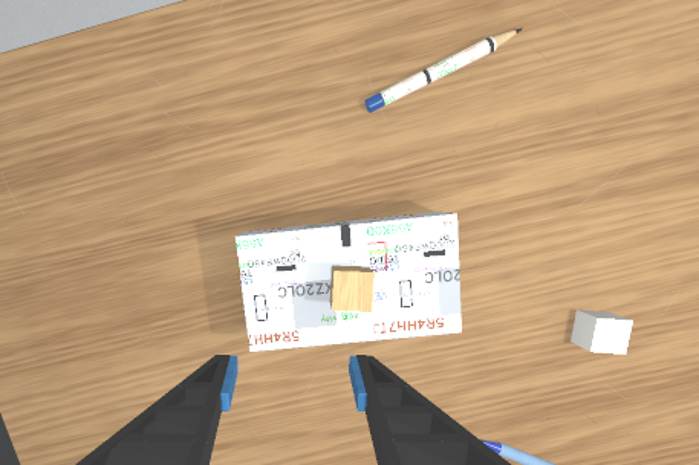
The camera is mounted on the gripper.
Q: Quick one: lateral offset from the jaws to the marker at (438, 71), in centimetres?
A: 12.3 to the right
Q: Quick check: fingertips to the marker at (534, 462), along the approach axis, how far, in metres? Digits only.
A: 0.248
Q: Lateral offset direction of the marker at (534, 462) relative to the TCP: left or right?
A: right
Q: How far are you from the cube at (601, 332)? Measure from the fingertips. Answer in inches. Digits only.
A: 15.3
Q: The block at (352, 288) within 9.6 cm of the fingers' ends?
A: no
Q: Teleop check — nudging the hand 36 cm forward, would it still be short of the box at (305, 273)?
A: no
